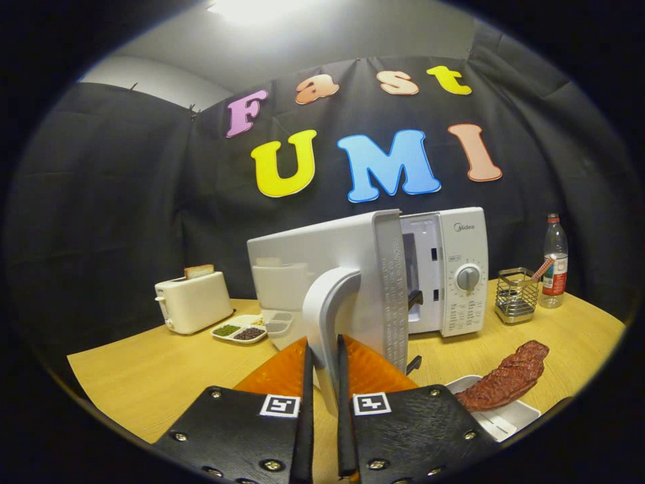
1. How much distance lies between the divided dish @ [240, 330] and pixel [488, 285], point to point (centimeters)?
68.4 cm
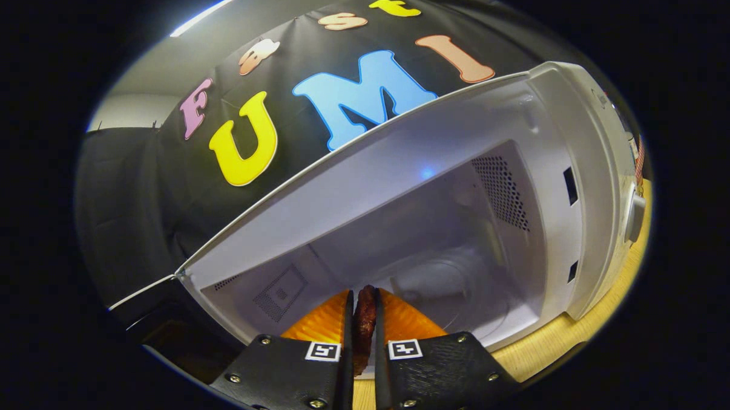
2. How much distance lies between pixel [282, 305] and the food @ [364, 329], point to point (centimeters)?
18.7 cm
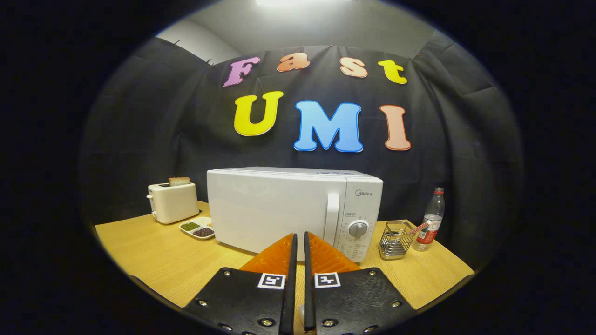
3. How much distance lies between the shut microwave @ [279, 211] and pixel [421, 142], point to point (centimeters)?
82.5 cm
